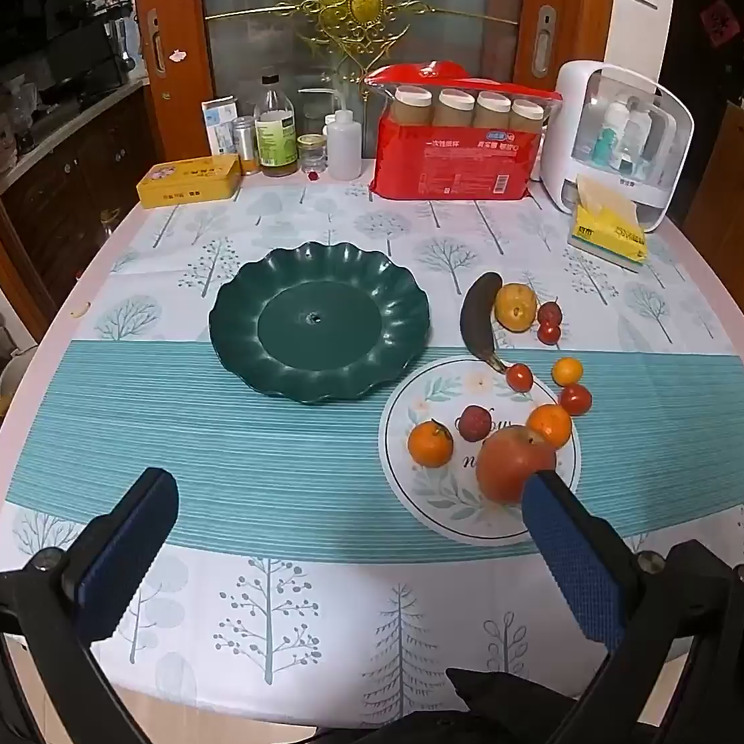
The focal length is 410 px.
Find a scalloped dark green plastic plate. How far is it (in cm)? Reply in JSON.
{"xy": [312, 323], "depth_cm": 45.9}
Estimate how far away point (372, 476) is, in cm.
35.0
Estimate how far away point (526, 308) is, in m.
0.430
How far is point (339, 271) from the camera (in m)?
0.509
